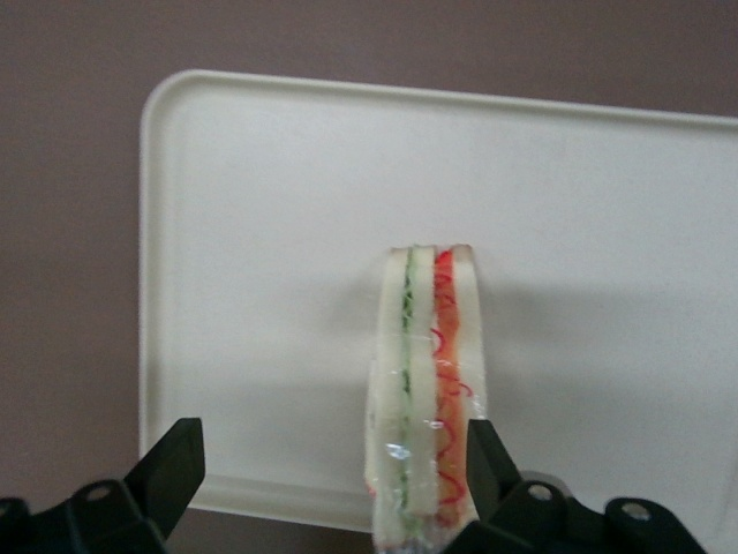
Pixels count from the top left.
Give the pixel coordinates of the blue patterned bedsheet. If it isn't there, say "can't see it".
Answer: can't see it
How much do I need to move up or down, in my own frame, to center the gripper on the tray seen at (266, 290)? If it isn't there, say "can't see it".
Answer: Up 3.0 cm
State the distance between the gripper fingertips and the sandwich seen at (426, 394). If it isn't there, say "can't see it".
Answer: 5.2 cm
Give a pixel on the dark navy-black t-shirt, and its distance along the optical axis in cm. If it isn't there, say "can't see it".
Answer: can't see it
